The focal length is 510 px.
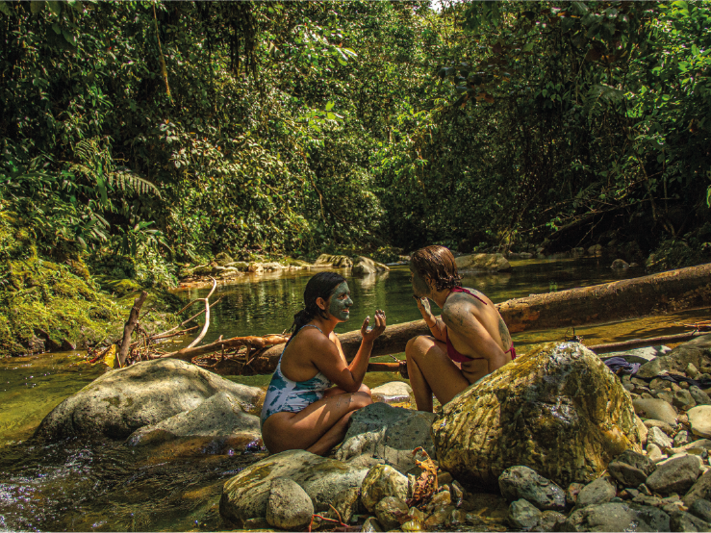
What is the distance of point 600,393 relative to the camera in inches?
109

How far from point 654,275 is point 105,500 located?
5356 millimetres

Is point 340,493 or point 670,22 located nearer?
point 340,493

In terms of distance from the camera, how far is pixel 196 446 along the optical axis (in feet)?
14.0

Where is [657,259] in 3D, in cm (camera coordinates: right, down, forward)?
(631, -15, 1080)

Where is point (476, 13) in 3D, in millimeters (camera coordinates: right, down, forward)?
(1216, -2537, 5164)

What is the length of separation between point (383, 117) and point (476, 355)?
20647mm

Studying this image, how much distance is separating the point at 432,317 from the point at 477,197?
54.9 feet

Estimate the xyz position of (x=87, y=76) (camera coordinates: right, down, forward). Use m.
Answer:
(-4.21, -2.98, 7.94)

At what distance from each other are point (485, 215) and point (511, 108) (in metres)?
9.60

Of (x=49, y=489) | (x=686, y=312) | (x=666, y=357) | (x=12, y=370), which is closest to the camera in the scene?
(x=49, y=489)

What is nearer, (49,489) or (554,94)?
(49,489)

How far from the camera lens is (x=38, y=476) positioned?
3761 mm

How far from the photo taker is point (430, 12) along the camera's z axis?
26387 millimetres

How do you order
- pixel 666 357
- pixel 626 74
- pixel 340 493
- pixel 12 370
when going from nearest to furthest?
pixel 340 493, pixel 666 357, pixel 12 370, pixel 626 74

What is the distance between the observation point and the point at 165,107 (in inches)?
384

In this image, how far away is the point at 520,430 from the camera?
8.83ft

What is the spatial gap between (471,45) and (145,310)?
9.10 m

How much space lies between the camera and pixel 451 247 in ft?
73.0

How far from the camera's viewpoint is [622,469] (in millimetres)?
2461

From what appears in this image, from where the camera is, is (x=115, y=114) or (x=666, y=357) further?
(x=115, y=114)

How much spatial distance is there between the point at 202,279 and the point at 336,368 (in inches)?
526

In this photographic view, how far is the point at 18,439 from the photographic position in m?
4.49
